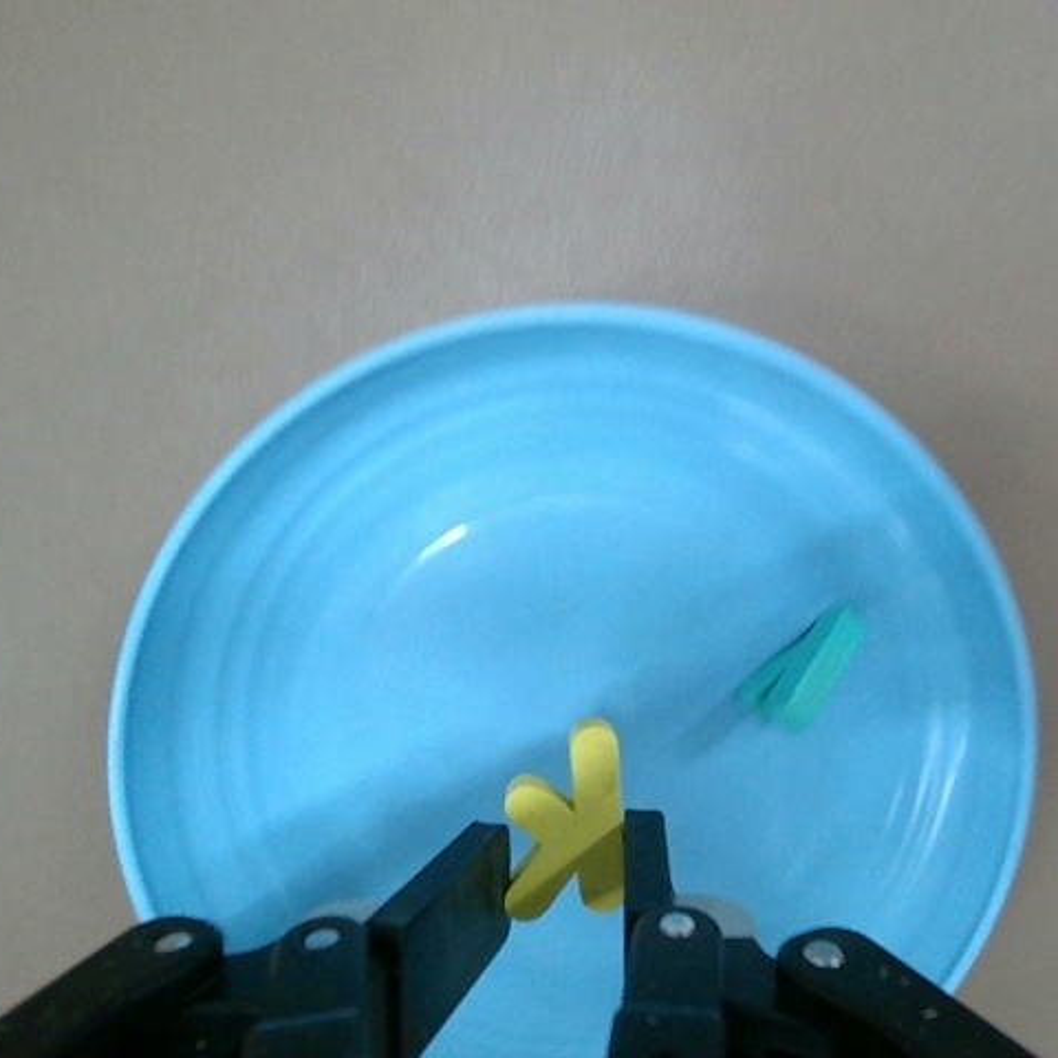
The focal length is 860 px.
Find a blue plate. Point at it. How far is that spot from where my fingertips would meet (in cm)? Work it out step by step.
Where the fingertips would meet: at (555, 861), depth ≈ 16.4 cm
Blue plate: at (525, 523), depth ≈ 19.4 cm
Forward = object depth - fingertip depth = 19.4 - 16.4 = 3.0 cm
Right of the fingertips ≈ -0.8 cm
Down from the fingertips ≈ -6.6 cm
Distance = sqrt(forward^2 + right^2 + down^2) = sqrt(3.0^2 + (-0.8)^2 + (-6.6)^2) = 7.3 cm
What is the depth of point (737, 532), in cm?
19.5
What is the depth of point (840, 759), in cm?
20.2
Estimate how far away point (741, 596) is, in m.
0.198
